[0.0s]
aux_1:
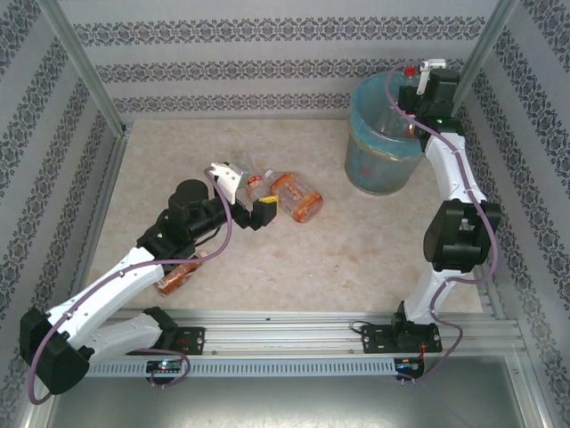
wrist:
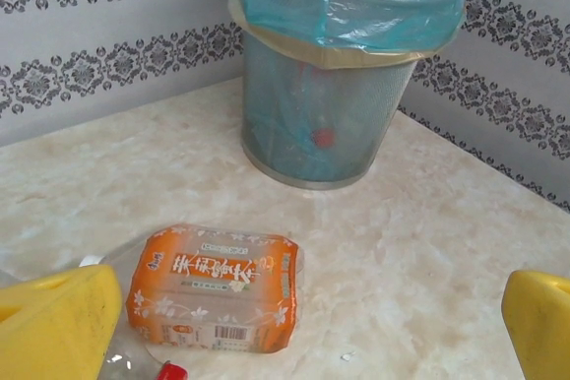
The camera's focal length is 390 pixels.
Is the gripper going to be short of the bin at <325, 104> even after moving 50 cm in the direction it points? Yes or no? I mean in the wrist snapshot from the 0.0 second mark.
No.
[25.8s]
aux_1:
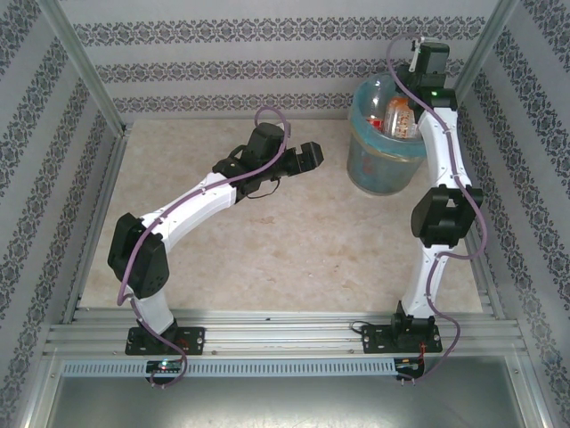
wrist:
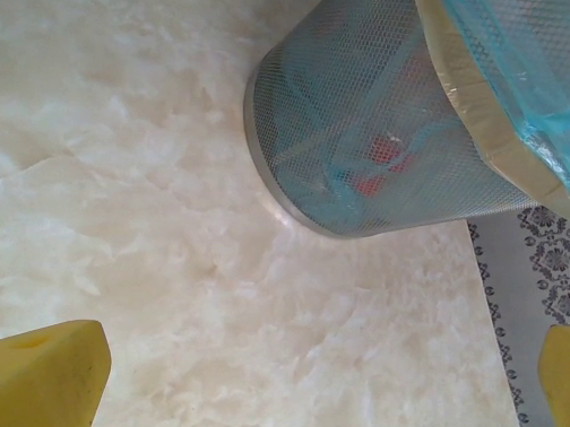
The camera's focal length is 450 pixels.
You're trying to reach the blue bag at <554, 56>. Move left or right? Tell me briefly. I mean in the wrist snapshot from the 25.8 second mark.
right
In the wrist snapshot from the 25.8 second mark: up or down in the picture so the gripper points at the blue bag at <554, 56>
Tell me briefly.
Up, in the camera frame.
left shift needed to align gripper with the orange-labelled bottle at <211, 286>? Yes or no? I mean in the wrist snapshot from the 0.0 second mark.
Yes.
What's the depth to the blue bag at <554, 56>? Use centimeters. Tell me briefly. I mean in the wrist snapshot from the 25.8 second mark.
Looks like 18.8 cm.
